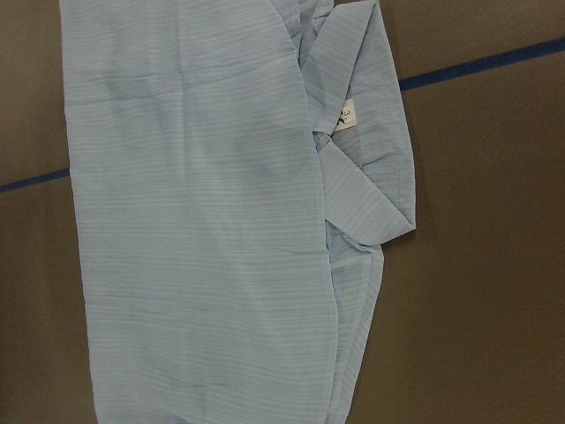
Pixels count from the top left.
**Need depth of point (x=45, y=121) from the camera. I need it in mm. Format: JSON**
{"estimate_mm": 548}

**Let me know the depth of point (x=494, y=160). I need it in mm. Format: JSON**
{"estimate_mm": 316}

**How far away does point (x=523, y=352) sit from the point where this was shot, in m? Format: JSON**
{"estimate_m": 0.304}

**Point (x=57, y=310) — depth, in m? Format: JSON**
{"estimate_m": 0.525}

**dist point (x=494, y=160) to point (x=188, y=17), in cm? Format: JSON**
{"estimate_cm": 34.7}

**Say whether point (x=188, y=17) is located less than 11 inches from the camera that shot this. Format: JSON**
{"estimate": false}

